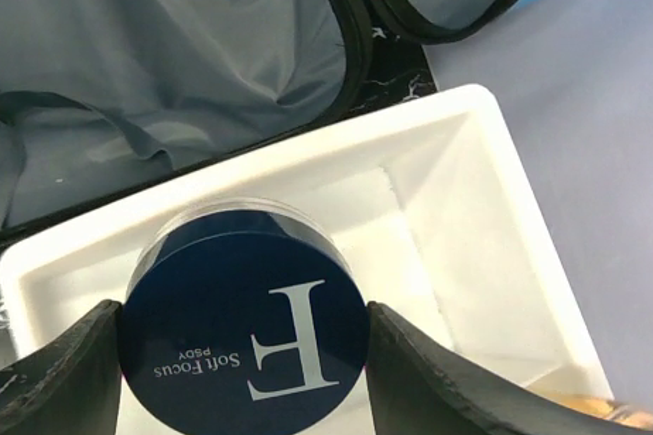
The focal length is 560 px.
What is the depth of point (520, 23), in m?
0.405
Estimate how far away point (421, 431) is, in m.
0.098
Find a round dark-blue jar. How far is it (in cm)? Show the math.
Pixel: (246, 341)
Edge pixels: (118, 326), (368, 326)
Size in pixels = 368 − 118 = 250 px
Actual size ≈ 6.1 cm
Depth = focal length × actual size / size in pixels = 560 × 6.1 / 250 = 13.7 cm
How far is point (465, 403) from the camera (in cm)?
8.0
